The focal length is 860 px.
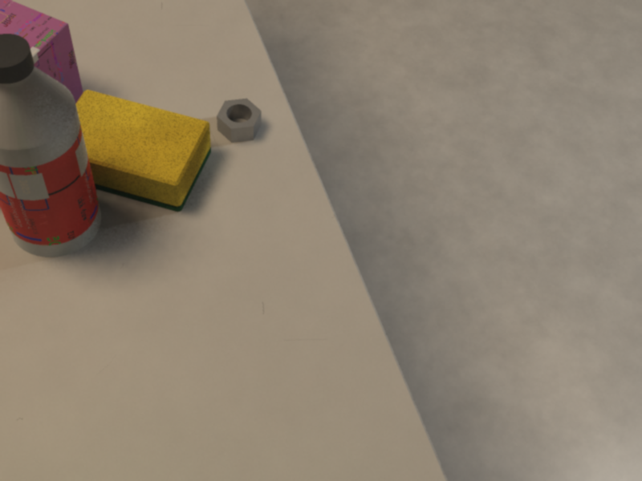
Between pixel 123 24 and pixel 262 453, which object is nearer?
pixel 262 453

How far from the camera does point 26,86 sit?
52.5cm

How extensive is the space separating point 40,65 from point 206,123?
0.132m

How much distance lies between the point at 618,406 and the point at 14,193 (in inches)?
40.43

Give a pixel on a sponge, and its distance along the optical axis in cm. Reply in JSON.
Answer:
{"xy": [143, 149], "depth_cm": 65.2}

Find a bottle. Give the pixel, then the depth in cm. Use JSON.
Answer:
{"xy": [42, 159], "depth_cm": 54.9}

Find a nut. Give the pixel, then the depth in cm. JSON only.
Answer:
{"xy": [239, 112], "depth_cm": 71.9}

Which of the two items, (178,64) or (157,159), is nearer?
(157,159)

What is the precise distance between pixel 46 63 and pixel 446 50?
1.219m

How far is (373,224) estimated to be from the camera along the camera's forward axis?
148.2cm

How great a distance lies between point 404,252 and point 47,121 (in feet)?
3.181

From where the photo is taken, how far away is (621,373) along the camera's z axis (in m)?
1.342

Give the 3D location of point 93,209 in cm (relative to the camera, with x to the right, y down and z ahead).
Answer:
(-16.6, -2.3, 62.8)

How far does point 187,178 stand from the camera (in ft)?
2.148

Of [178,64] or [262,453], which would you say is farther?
[178,64]

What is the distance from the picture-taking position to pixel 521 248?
1.473m

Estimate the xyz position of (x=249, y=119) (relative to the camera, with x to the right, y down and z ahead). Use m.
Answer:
(-0.059, -0.099, 0.702)

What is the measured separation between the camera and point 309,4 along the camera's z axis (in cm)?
181.2

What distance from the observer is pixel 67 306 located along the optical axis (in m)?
0.608

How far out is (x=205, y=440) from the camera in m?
0.557
